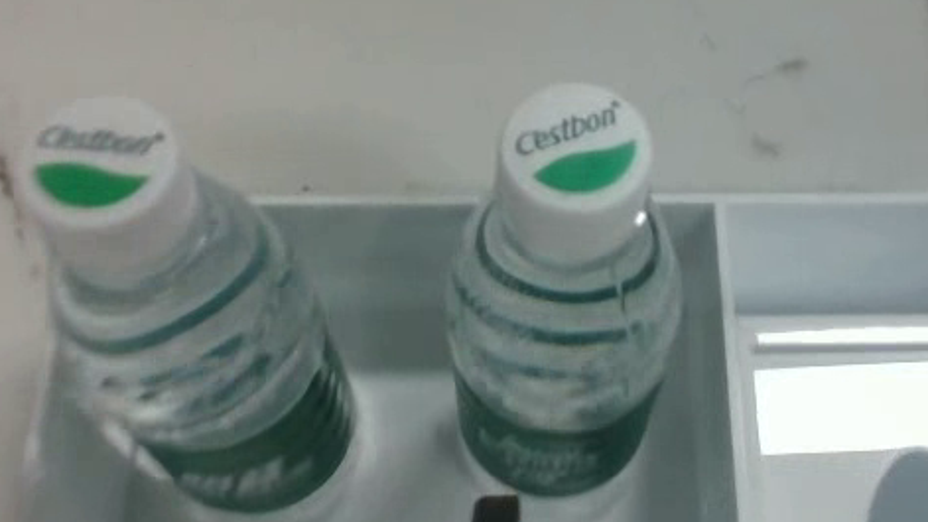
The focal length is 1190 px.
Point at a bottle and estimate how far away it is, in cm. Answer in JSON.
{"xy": [566, 284], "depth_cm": 26.3}
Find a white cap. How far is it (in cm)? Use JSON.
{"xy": [574, 156], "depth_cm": 23.8}
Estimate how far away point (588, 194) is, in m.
0.235
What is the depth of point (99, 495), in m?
0.368
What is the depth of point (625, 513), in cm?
39.6
